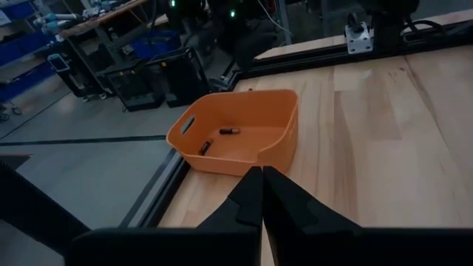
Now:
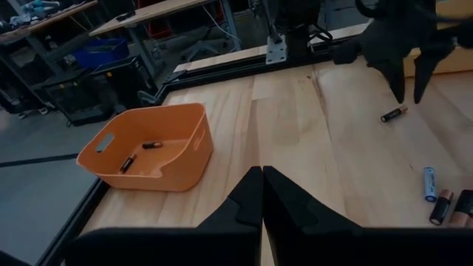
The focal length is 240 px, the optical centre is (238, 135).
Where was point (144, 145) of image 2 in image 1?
[221, 131]
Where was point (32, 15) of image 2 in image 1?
[100, 8]
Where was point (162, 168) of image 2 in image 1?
[259, 153]
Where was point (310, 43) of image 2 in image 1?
[403, 32]
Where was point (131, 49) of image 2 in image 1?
[183, 40]
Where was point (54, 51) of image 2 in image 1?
[115, 41]
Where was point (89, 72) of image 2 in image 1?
[145, 61]
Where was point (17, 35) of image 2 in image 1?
[87, 27]
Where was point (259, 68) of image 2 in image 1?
[340, 58]
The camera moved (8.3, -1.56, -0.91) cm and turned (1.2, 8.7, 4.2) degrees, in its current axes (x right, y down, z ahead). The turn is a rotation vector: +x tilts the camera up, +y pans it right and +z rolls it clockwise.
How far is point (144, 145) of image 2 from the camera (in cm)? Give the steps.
Same point in image 1: (221, 131)
Lens distortion: small
Corrected for the turn = (221, 131) rotated by (-1.2, -8.7, -4.2) degrees = (184, 139)
Shift in x = 184 - 144 = 40 px
Pixels from centre = 184 - 238 = -54 px
Depth = (focal length * move right - pixels from centre * move ahead) / shift = (240 * 8.3 - (-54) * (-0.91)) / 40 = (1992 - 49.14) / 40 = 1942.86 / 40 = 48.6 cm
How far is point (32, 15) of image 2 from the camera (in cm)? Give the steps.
Same point in image 1: (100, 8)
Lens distortion: small
Corrected for the turn = (100, 8) rotated by (-1.2, -8.7, -4.2) degrees = (38, 14)
Shift in x = 38 - 32 = 6 px, too small to triangulate
Estimated depth: about 316.5 cm
